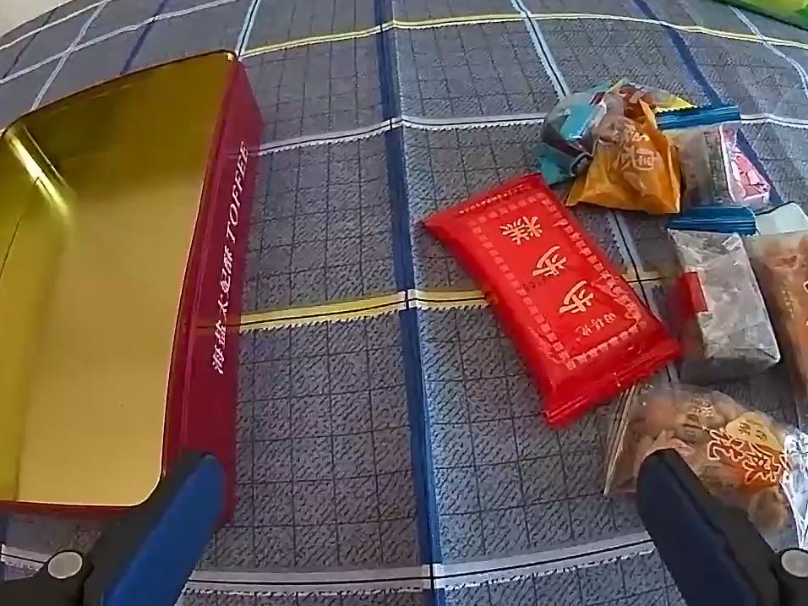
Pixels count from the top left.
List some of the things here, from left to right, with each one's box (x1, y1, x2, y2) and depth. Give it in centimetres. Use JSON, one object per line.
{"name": "red snack package", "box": [423, 173, 680, 426], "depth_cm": 19.0}
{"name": "blue snack package", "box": [538, 86, 608, 184], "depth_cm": 22.7}
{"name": "orange snack package", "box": [567, 89, 681, 215], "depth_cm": 21.3}
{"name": "clear plastic snack bag", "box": [668, 122, 772, 209], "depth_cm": 20.0}
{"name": "clear plastic snack bag", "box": [669, 230, 780, 384], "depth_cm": 17.7}

